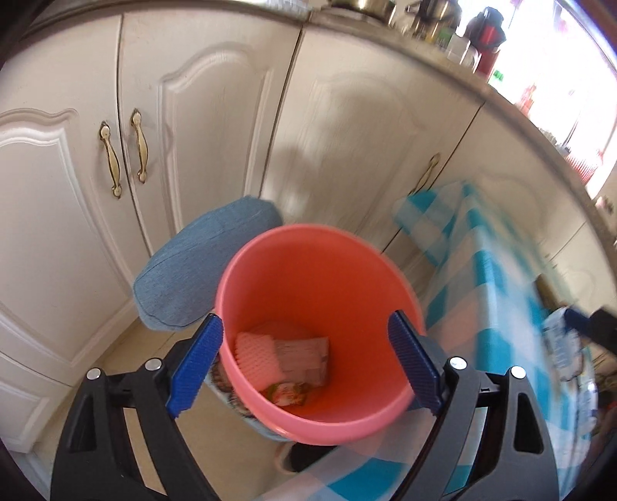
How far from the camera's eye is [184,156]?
377 millimetres

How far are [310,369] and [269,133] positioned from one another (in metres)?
0.569

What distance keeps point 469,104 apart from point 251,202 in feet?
1.502

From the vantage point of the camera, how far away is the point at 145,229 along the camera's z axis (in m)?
0.386

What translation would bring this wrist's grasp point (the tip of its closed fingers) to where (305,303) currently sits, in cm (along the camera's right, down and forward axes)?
(0.1, 4.7, 24.4)

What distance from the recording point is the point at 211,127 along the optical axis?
0.390m

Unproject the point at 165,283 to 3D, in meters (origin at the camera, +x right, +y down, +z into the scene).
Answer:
(-0.160, 0.036, 0.237)

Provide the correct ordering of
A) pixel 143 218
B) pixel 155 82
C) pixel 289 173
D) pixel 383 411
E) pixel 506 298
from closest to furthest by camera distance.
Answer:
pixel 383 411 < pixel 506 298 < pixel 155 82 < pixel 143 218 < pixel 289 173

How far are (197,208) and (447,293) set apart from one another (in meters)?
0.526

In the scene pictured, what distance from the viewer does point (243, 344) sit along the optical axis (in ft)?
1.098

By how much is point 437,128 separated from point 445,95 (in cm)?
7.7

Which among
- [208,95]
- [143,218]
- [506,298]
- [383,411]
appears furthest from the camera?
[143,218]

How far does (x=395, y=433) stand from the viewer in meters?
0.167

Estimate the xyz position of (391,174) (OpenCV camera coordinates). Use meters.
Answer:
(0.201, -0.180, 0.505)

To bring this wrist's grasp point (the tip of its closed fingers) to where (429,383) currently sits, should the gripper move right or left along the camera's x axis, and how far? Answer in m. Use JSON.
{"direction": "right", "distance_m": 0.044}

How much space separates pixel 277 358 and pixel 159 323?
19.3 cm

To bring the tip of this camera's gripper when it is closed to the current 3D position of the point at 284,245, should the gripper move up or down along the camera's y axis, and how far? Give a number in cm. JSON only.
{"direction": "up", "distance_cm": 4.3}

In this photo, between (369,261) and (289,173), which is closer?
(369,261)

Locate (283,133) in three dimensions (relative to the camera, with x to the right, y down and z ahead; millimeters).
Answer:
(-58, -316, 575)

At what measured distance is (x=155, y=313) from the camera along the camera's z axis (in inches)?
9.29

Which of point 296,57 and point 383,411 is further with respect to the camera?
point 296,57

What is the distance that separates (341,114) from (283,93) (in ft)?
0.547

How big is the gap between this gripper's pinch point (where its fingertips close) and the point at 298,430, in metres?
0.092

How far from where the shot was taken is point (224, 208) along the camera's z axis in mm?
286

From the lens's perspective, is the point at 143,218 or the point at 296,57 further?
the point at 296,57

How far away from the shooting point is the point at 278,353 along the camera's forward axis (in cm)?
36.0

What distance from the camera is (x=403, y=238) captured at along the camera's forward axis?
584 millimetres
